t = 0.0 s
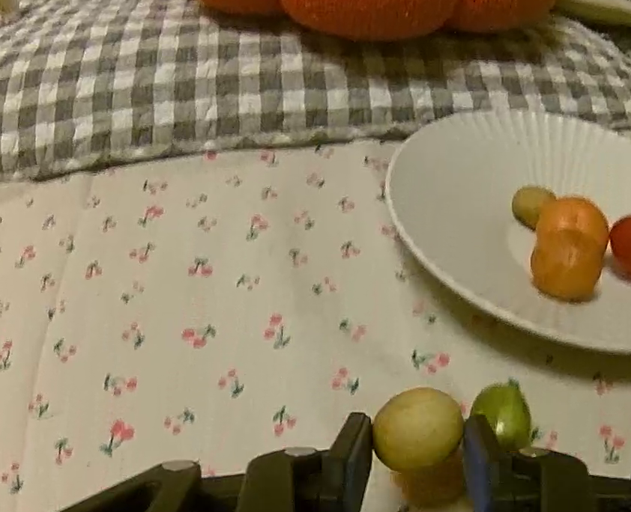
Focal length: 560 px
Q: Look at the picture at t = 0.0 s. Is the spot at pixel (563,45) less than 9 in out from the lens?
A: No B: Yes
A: A: No
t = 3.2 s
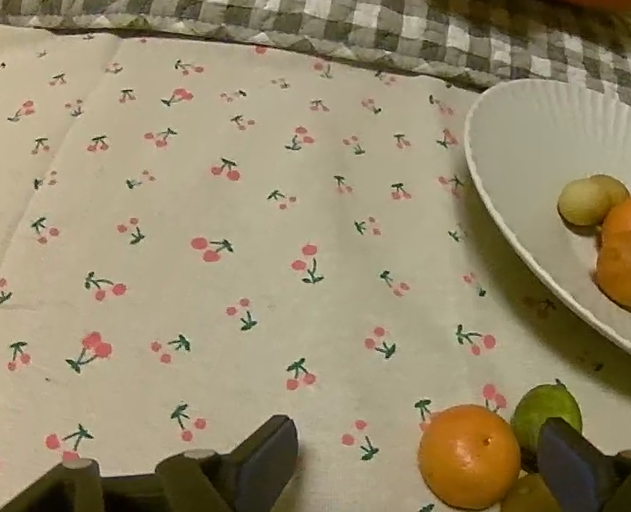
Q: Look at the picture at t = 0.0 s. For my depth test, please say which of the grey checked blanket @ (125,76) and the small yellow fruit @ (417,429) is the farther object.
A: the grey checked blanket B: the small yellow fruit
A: A: the grey checked blanket
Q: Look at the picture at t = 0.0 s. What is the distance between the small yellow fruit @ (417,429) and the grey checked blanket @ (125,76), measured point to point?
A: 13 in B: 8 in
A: A: 13 in
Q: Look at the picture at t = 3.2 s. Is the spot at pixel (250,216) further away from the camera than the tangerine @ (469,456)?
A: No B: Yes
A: B: Yes
